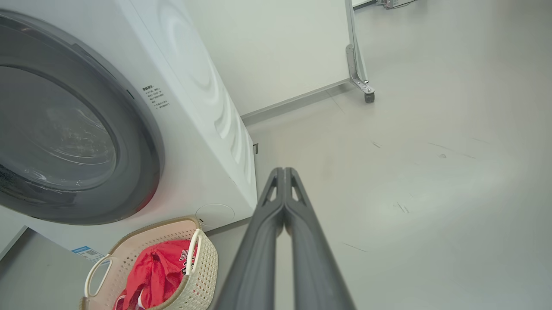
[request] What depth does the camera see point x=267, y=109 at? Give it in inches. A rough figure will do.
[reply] Around 46 inches
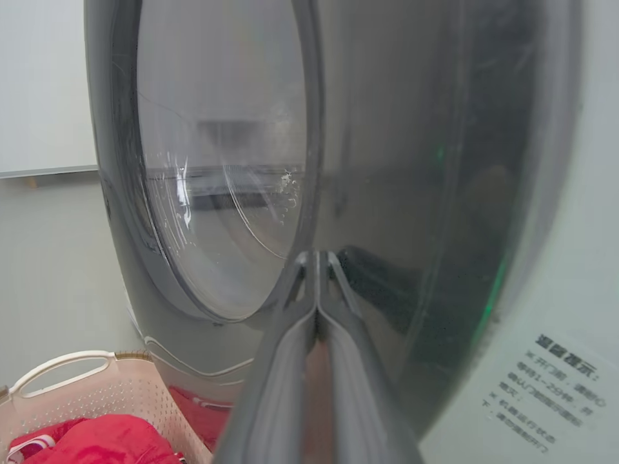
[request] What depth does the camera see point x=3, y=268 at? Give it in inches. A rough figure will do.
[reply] Around 29 inches
